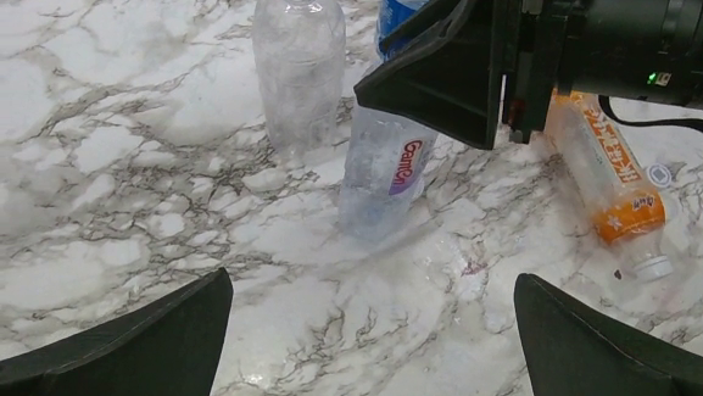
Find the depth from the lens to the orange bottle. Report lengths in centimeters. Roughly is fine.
Approximately 43 centimeters.
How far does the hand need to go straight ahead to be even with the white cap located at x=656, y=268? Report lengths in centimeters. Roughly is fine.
Approximately 16 centimeters.
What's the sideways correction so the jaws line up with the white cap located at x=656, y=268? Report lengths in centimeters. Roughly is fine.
Right by 24 centimeters.
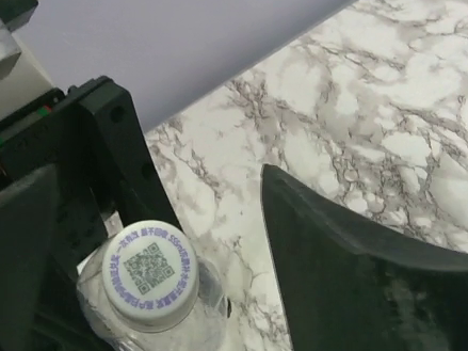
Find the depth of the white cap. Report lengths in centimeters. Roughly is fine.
Approximately 12 centimeters.
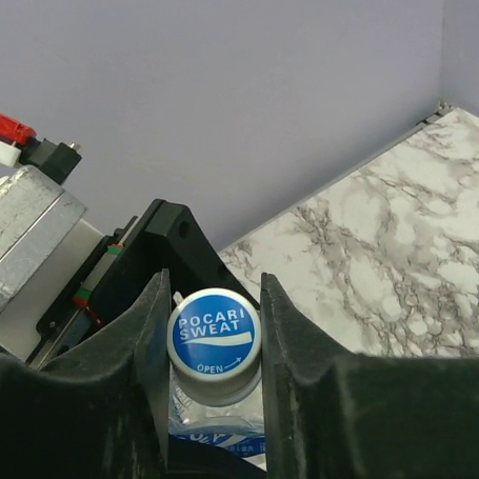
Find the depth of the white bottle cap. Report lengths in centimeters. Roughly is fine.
Approximately 12 centimeters.
